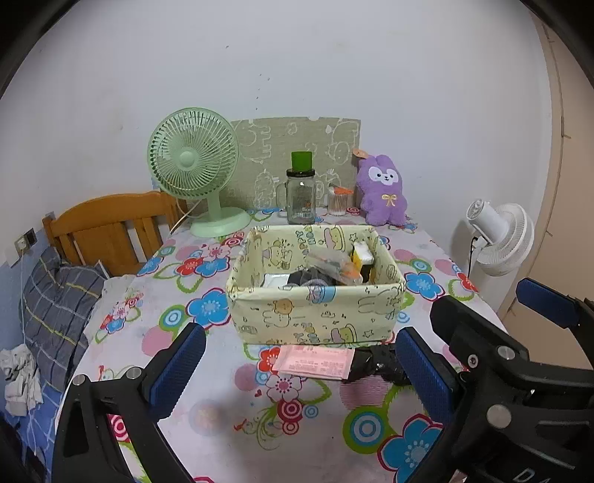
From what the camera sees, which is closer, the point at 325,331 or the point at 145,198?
the point at 325,331

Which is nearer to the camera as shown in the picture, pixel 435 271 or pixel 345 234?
pixel 345 234

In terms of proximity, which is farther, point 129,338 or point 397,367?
point 129,338

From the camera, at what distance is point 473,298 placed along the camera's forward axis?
33.2 cm

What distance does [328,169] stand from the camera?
0.66 metres

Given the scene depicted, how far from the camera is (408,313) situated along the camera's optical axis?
0.32 metres

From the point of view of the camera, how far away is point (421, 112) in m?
0.54

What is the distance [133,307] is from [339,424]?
38.4cm

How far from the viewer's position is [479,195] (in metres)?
0.69

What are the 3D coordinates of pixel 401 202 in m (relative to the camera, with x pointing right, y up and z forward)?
(0.282, 0.158, 0.574)

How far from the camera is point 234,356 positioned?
0.27 meters

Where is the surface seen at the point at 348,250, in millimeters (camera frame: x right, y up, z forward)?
(80, 15, 366)

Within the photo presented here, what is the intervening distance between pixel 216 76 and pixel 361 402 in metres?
0.81

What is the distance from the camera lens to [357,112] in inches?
21.97

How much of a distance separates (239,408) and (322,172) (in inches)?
25.21

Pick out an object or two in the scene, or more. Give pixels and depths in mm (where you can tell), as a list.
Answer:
- small toothpick holder (340, 199): 618 mm
- green desk fan (193, 164): 411 mm
- purple plush bunny (382, 197): 565 mm
- pink packet (316, 362): 239 mm
- pale yellow fabric box (316, 316): 247 mm
- plaid pillow (56, 297)

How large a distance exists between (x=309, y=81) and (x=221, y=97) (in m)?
0.26

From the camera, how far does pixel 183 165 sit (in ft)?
1.33
